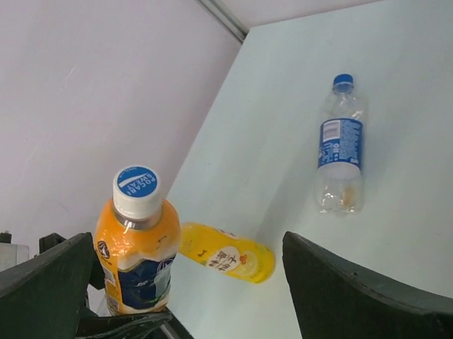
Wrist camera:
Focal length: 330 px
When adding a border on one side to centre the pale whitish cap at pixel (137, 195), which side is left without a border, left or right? right
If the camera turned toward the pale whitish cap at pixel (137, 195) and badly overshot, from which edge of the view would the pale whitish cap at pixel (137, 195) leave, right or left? right
